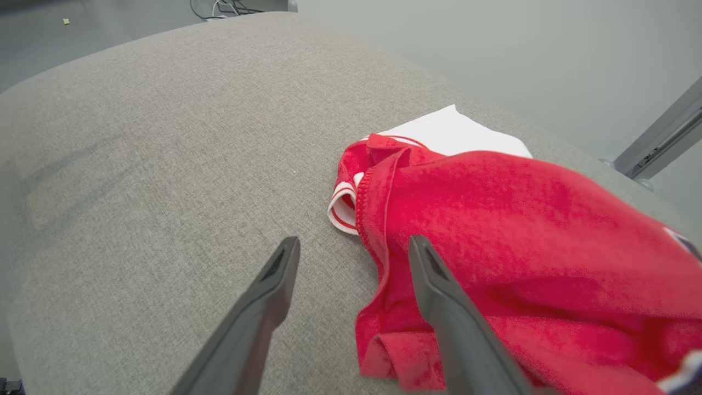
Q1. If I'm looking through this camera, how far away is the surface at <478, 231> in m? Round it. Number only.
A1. 0.11

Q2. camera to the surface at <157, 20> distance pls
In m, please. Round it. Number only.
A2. 1.32

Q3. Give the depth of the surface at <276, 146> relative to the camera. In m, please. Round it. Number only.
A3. 0.23

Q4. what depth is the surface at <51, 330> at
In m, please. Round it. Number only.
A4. 0.15

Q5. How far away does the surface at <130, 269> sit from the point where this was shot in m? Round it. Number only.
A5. 0.17

